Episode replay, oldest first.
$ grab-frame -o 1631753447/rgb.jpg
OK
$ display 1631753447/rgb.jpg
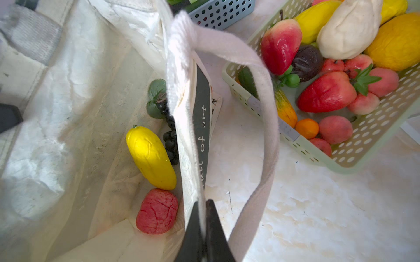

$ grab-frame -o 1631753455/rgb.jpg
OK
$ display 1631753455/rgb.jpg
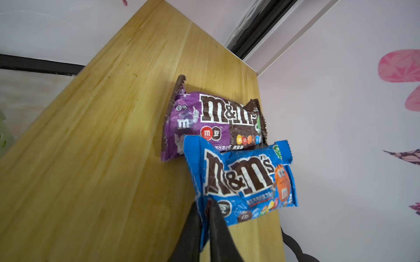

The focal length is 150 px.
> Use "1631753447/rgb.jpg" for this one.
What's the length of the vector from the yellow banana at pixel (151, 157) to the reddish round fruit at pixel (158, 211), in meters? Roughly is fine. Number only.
0.09
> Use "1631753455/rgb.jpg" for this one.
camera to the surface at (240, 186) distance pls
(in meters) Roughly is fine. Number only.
0.10
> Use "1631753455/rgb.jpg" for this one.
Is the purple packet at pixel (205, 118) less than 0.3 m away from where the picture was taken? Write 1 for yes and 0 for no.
1
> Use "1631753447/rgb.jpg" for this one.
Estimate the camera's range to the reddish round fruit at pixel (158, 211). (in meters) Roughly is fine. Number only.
0.24
